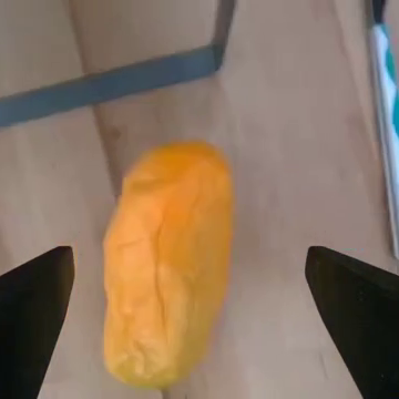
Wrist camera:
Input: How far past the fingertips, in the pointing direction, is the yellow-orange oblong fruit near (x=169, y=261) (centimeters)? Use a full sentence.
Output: Looking down the gripper's axis, the fingertips are behind the yellow-orange oblong fruit near (x=169, y=261) by 2.8 centimeters.
